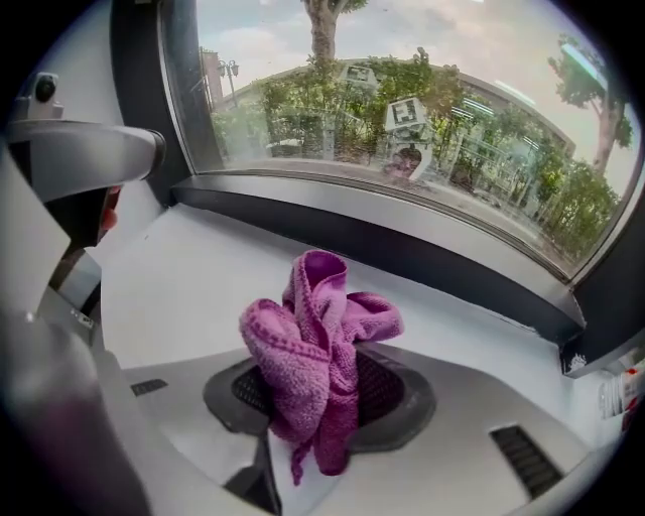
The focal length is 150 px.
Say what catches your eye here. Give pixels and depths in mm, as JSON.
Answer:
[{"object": "crumpled purple cloth", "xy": [317, 348], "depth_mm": 62}]

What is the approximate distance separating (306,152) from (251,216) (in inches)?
4.85

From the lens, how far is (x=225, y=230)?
220 mm

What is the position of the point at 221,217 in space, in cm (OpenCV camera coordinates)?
(-18.7, -8.2, 24.6)

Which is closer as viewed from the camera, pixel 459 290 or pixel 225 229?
pixel 459 290

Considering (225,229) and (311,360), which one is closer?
(311,360)

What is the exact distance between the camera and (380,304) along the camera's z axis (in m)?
0.106

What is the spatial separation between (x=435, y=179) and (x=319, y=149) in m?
0.154

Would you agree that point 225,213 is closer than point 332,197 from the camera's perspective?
No

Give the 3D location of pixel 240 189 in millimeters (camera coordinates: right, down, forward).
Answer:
(-118, -103, 192)

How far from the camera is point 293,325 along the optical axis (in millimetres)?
71

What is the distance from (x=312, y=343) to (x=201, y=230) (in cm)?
28.1

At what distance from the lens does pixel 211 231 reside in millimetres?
223

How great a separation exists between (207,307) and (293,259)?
11.0 centimetres

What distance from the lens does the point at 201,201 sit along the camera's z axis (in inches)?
10.13

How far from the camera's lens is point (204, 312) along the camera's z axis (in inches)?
5.20

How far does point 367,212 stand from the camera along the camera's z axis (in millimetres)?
137

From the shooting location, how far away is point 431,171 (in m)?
0.138
